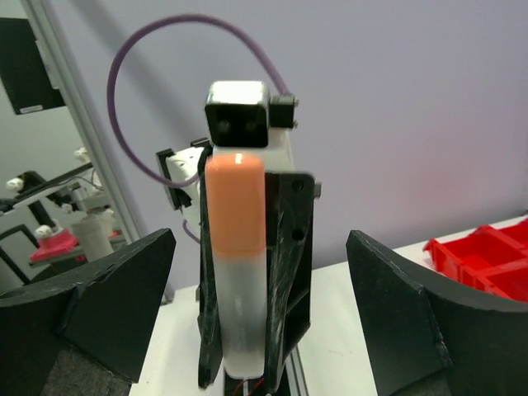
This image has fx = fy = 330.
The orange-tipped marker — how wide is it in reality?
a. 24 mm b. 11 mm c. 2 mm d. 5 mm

a

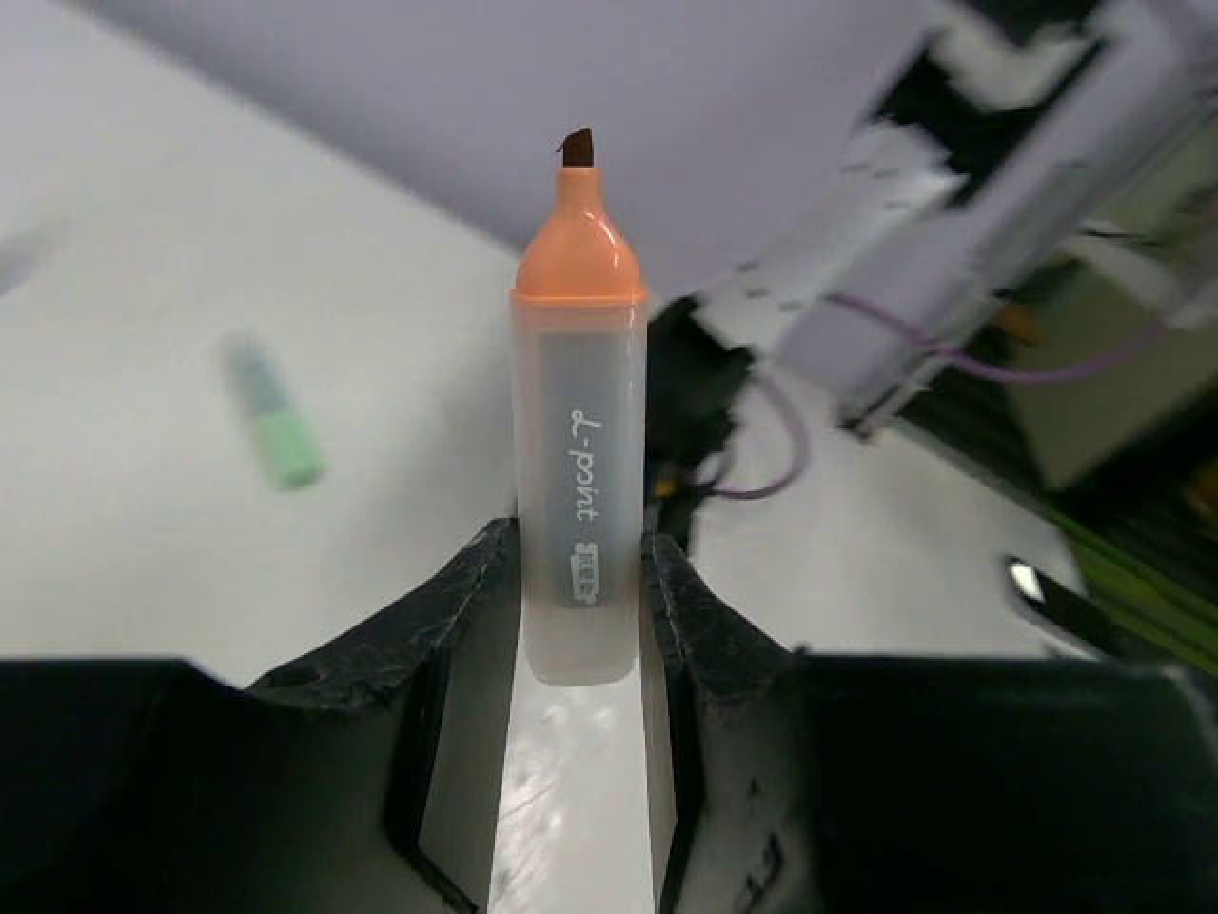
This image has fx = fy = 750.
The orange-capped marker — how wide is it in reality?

23 mm

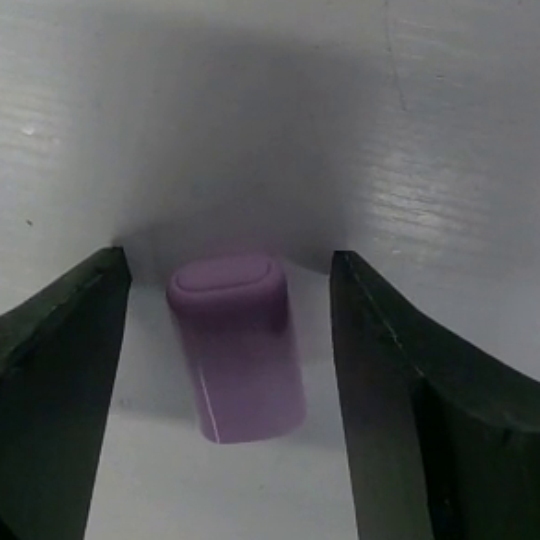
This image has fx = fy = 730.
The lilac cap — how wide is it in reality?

21 mm

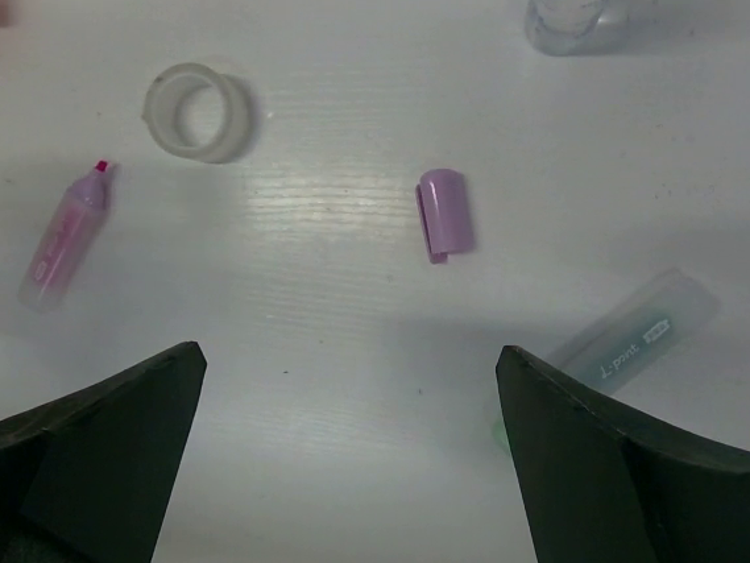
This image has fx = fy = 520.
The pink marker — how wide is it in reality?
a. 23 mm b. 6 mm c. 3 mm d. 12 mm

a

